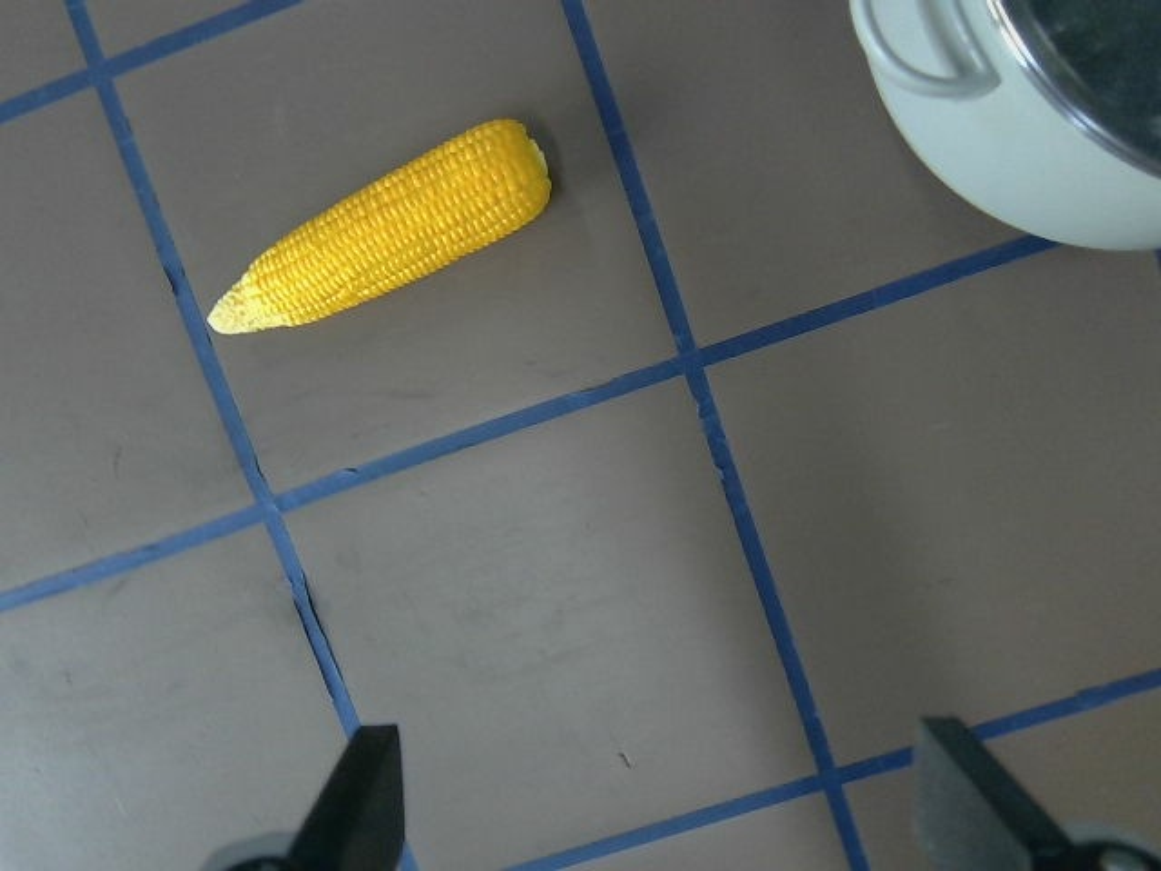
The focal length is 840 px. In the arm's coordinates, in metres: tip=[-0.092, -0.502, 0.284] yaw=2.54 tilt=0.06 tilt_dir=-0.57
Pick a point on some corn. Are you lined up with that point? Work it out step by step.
Corn: pixel (465, 195)
Where the gripper would land: (641, 489)
Gap right in the picture ≈ -0.079 m
Gap up in the picture ≈ 0.146 m
Picture right, in the arm's axes = (cos(yaw), sin(yaw)) = (cos(2.54), sin(2.54)) = (-0.824, 0.566)
Picture up, in the arm's axes = (-sin(yaw), cos(yaw)) = (-0.566, -0.824)
Move = gap right × picture right + gap up × picture up = -0.079 × (-0.824, 0.566) + 0.146 × (-0.566, -0.824) = (-0.018, -0.165) m
Goal = tip + move = (-0.092, -0.502) + (-0.018, -0.165) = (-0.110, -0.667) m
Distance to move = √((-0.018)² + (-0.165)²) = 0.166 m
Lined up (within 0.02 m)? 0.166 ≥ 0.02, so no
